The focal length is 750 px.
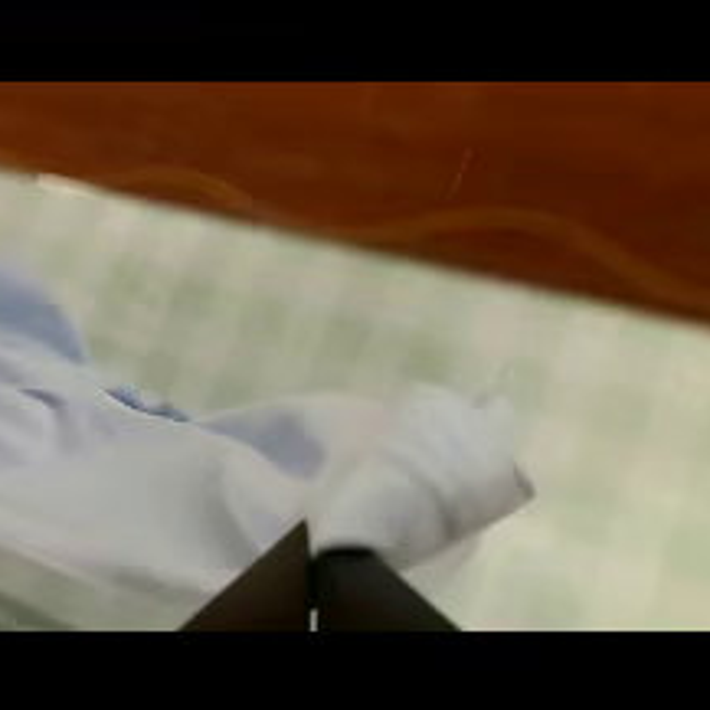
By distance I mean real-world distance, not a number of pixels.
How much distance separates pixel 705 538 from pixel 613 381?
12.9 cm

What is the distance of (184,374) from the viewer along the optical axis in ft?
2.136

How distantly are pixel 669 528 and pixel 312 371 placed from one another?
0.966ft

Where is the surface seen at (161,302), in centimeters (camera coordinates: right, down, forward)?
(-17.9, -4.9, 68.9)

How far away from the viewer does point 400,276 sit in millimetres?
658

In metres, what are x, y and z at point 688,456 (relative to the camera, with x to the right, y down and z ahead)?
(0.241, 0.074, 0.557)

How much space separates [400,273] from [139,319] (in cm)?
24.3

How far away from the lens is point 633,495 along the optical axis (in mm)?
553

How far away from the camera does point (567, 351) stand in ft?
1.979

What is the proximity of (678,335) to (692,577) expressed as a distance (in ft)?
0.596

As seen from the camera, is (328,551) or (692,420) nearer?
(328,551)

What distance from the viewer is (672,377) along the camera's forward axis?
58.0 cm

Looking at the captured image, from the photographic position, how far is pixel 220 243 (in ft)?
2.319

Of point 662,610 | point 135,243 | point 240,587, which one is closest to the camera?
point 240,587

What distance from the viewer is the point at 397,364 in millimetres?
623

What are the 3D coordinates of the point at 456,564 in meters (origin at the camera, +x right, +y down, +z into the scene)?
(0.074, 0.154, 0.548)

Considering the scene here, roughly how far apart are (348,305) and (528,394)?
16.9 cm

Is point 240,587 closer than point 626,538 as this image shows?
Yes

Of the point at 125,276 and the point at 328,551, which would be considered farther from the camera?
the point at 125,276

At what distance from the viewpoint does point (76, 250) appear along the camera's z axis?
28.78 inches

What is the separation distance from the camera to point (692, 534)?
53.7cm

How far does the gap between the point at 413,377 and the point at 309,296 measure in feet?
0.405

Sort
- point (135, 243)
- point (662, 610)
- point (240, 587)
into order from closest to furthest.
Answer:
point (240, 587), point (662, 610), point (135, 243)
